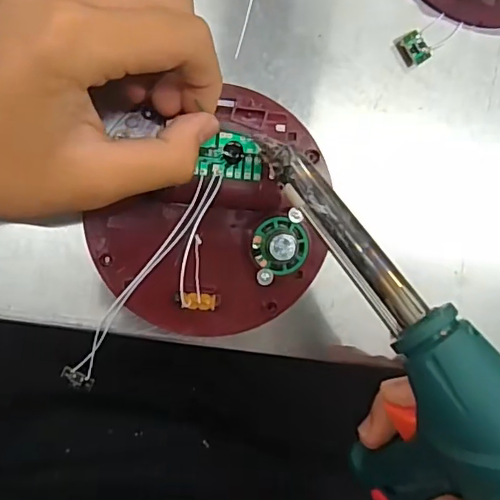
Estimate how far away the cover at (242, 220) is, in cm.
25.0
